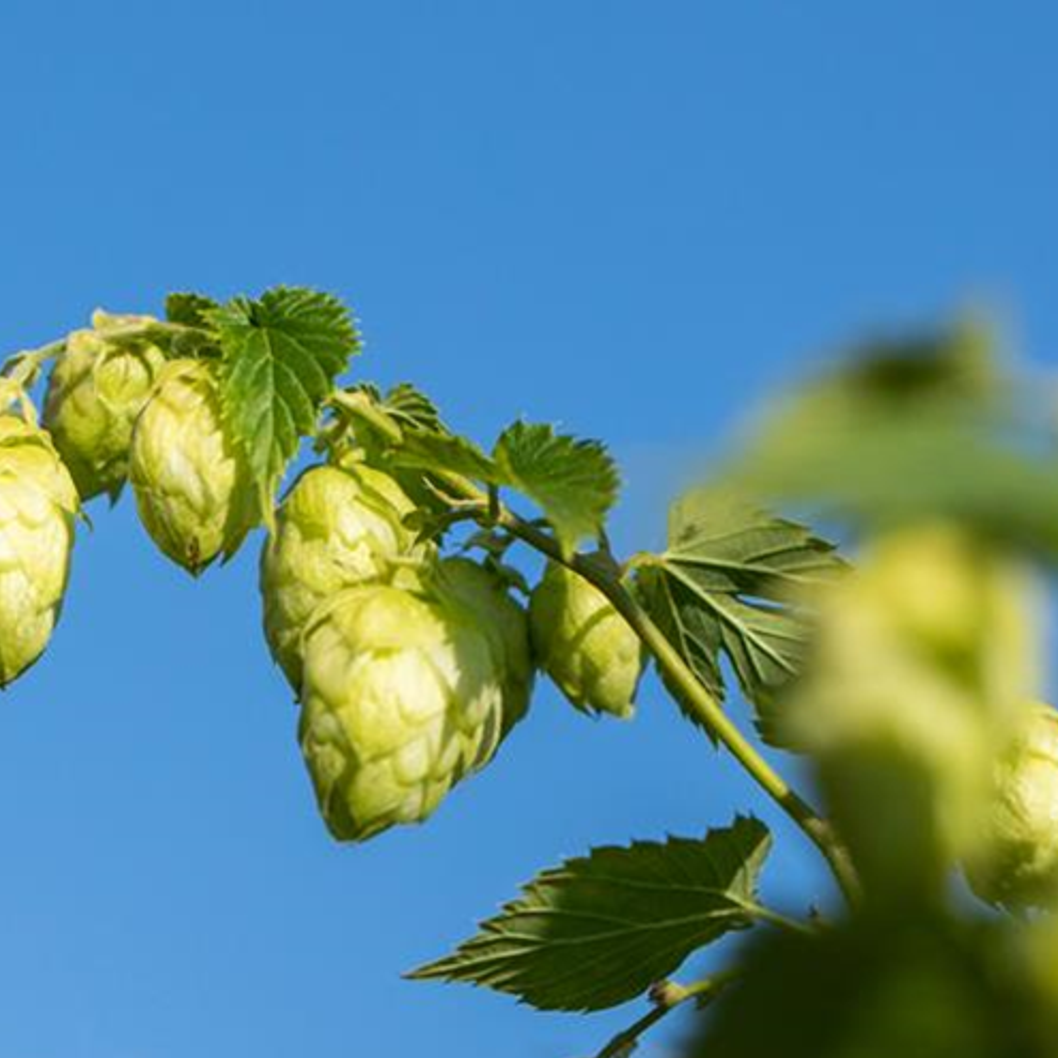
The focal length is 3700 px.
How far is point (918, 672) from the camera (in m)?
0.421
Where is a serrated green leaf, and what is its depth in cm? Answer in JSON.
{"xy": [939, 467], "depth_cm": 41.4}
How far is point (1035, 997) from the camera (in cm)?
43.5
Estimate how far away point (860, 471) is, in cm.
41.2
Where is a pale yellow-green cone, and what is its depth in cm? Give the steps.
Location: (918, 697)
Edge pixels: (883, 885), (947, 526)
Size in pixels = √((947 - 883)² + (885 - 526)²) = 365 px
Real size ≈ 4.1 cm
Distance = focal length × real size / size in pixels = 3700 × 4.1 / 365 = 41.6 cm
